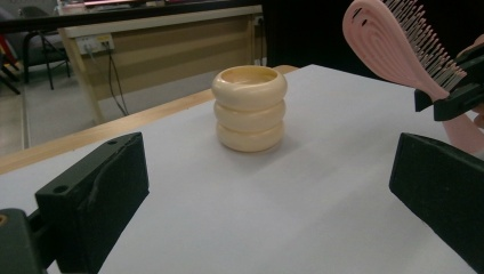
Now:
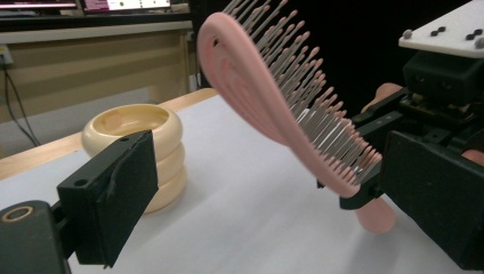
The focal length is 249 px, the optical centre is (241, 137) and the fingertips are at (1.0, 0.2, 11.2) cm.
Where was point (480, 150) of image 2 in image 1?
out of view
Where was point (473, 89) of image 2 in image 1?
out of view
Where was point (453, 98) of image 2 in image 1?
out of view
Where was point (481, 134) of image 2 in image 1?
out of view
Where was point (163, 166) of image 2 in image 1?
[268, 114]
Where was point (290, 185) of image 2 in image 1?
[380, 131]
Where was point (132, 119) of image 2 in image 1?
[244, 78]
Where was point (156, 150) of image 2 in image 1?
[262, 100]
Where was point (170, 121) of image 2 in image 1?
[278, 79]
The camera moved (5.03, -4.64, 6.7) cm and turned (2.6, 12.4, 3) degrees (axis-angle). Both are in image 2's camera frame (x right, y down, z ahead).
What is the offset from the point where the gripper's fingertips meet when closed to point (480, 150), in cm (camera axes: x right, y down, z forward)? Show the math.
In image 1: out of view, so can't triangulate
Depth by eye ≈ 16.8 cm
Right of the camera ≈ 16.3 cm
Down from the camera ≈ 0.9 cm
From the fingertips = (right, down, depth) − fingertips = (16.3, 0.9, 16.8) − (1.0, 0.2, 11.2) = (15.3, 0.7, 5.6) cm
If I closed now, would that point be between the fingertips? no
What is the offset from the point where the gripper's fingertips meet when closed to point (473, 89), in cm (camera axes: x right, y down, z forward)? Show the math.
In image 1: out of view, so can't triangulate
Depth by eye ≈ 16.1 cm
Right of the camera = (x − centre x) × depth / focal length = (473 − 241) × 16.1 / 249 = 15.0 cm
Down from the camera = (y − centre y) × depth / focal length = (89 − 137) × 16.1 / 249 = -3.1 cm
From the fingertips = (right, down, depth) − fingertips = (15.0, -3.1, 16.1) − (1.0, 0.2, 11.2) = (14.0, -3.3, 4.9) cm
If I closed now, would that point be between the fingertips? no
